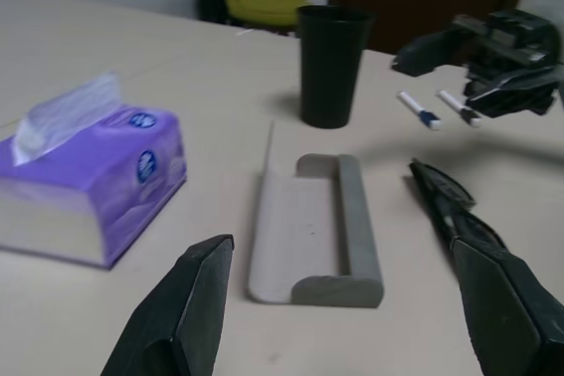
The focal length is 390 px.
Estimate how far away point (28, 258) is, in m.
0.260
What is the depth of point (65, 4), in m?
0.899
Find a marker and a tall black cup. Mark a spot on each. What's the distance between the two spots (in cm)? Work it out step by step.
Marker: at (430, 119), depth ≈ 47.6 cm
Tall black cup: at (332, 32), depth ≈ 37.8 cm
Offset across the image ≈ 13.7 cm
Depth offset = 47.6 - 37.8 = 9.8 cm
Straight-line distance = √(offset across the image² + depth offset²) = √(13.7² + 9.8²) = 16.8 cm
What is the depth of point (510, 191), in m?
0.370
